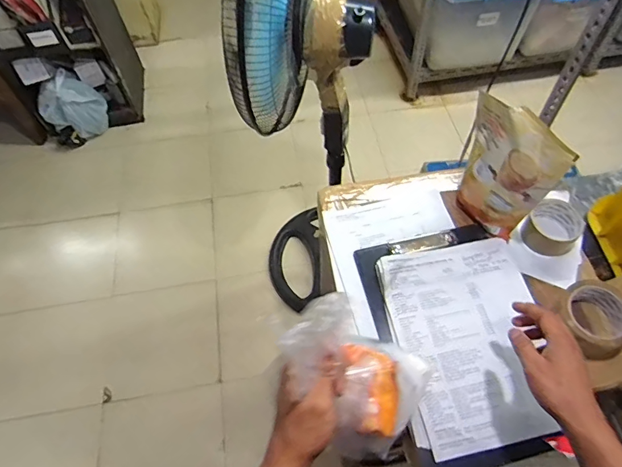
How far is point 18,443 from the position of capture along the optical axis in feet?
4.683

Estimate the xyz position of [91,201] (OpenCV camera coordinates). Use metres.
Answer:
(-0.981, -0.144, 1.980)

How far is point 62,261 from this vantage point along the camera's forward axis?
1.839m

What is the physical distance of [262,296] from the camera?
1.631 meters

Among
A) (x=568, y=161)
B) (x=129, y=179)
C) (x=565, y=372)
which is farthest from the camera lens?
(x=129, y=179)

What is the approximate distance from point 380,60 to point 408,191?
1.880 m

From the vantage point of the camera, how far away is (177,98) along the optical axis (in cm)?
231.0

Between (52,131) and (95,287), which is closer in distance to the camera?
(95,287)

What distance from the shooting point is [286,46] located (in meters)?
0.801

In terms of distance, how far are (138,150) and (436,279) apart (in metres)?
1.832

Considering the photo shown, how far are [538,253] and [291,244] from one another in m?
1.137

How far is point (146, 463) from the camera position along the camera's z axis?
1.382 m

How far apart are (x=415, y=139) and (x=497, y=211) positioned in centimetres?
153.7

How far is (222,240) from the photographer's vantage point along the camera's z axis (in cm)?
182.8

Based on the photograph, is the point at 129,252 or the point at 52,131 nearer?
the point at 129,252

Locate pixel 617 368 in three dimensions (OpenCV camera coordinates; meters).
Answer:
(0.443, 0.194, 0.611)

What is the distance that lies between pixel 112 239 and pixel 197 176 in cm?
46.2

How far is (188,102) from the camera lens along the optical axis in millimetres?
2265

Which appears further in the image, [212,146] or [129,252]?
[212,146]

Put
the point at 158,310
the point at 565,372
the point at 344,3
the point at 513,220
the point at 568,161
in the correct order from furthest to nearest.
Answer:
the point at 158,310 → the point at 344,3 → the point at 513,220 → the point at 568,161 → the point at 565,372

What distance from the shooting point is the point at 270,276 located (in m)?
1.677

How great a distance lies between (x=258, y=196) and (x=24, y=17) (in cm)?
110.1

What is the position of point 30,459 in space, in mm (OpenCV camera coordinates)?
(-886, 713, 1407)
